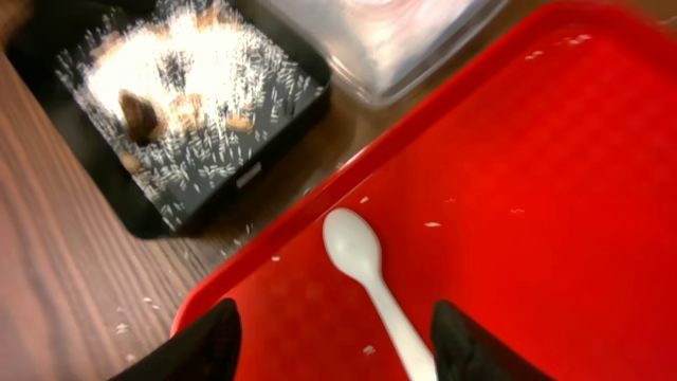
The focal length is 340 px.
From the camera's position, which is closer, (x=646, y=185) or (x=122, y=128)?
(x=646, y=185)

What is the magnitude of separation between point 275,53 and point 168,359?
0.278 metres

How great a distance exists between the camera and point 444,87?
24.9 centimetres

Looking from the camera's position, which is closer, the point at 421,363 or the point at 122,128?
the point at 421,363

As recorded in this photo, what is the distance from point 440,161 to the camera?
24.8 cm

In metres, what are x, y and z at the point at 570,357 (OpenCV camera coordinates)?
(0.141, 0.101, 0.204)

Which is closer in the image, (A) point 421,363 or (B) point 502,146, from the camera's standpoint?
(A) point 421,363

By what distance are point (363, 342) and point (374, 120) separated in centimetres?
16.1

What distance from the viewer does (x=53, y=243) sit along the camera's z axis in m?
0.280

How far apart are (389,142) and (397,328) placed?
126 millimetres

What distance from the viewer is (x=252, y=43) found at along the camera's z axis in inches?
11.87

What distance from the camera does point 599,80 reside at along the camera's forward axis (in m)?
0.248

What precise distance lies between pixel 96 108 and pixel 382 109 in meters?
0.254

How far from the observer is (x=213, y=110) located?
288 mm

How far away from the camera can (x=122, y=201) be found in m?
0.269

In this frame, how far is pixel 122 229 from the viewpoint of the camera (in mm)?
274

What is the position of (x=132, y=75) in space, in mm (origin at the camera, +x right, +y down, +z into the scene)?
(-184, -104, 310)
